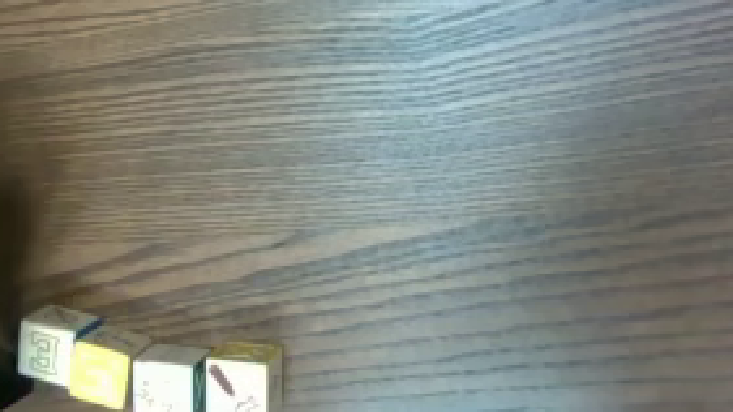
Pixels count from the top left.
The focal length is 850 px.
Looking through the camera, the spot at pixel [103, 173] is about 16.2in away.
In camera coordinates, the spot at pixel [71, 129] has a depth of 16.2in.
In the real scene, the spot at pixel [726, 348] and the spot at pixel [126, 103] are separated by 11.2in, point to point.
